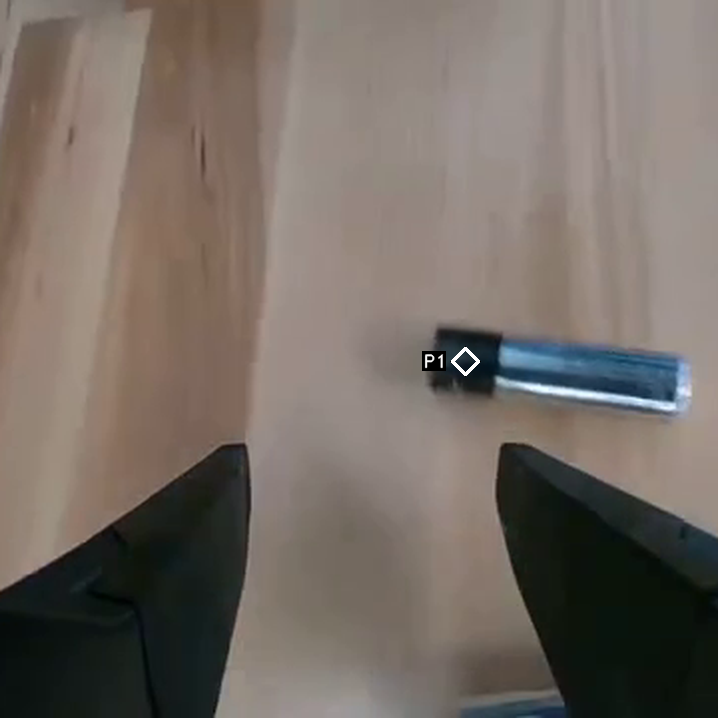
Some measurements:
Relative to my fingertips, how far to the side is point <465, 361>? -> right 0.8 in
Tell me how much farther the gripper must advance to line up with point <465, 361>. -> 1.1 in
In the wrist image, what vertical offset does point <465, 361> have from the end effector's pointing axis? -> up 0.3 in
